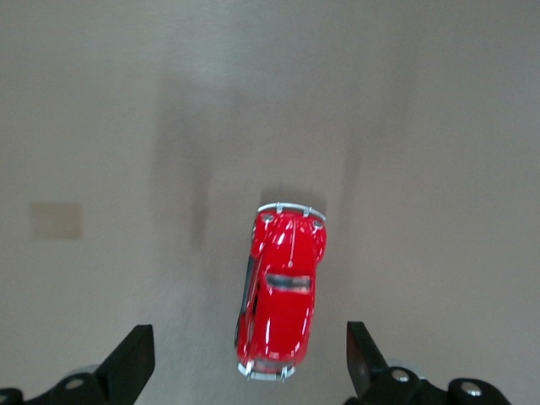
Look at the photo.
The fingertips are 5.5 centimetres off the tabletop.
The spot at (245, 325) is 1.7 centimetres above the tabletop.
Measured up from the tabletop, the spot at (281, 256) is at 2.7 centimetres.
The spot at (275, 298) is 3.2 centimetres above the tabletop.
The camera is 21.0 centimetres above the tabletop.
